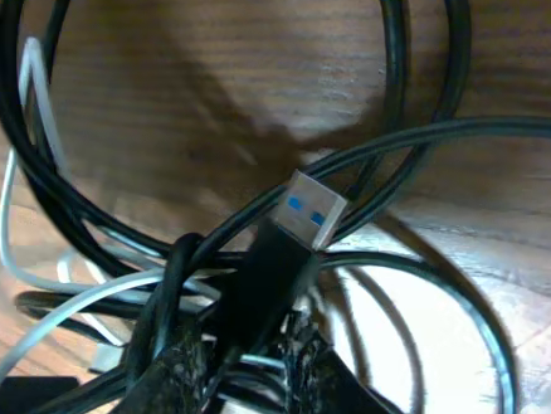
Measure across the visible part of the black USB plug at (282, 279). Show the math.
Physical size: about 1.6 cm
Opposite edges: (246, 259), (303, 291)
Size in pixels = sqrt((303 - 246)^2 + (291 - 259)^2) = 65 px
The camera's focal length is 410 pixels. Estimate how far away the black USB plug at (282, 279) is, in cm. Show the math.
Depth = focal length * physical size / size in pixels = 410 * 1.6 / 65 = 10.1 cm
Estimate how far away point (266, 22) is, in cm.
11.2
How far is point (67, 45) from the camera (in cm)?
14.4
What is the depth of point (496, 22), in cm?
9.1
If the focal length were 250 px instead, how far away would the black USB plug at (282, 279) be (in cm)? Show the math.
Depth = focal length * physical size / size in pixels = 250 * 1.6 / 65 = 6.2 cm
